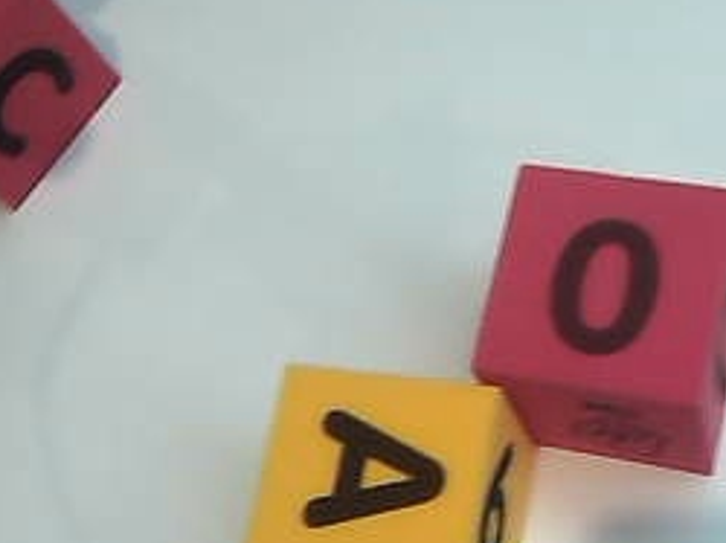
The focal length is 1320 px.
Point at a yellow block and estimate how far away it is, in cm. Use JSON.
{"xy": [393, 503], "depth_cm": 27.8}
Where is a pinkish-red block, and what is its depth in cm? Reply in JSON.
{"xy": [611, 323], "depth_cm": 27.9}
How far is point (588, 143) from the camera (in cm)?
35.0
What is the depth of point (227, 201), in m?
0.370
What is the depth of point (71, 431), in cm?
35.8
